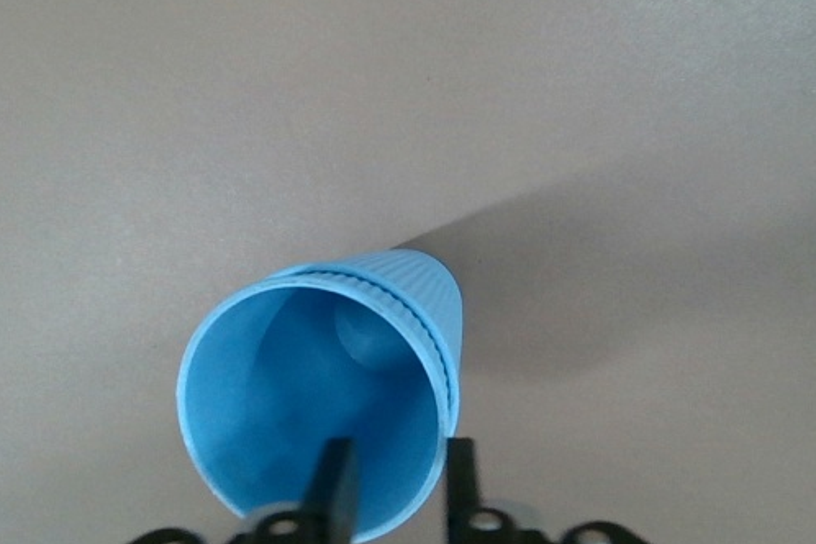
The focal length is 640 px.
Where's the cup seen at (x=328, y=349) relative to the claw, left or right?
left
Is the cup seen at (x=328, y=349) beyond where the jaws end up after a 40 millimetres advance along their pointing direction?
Yep
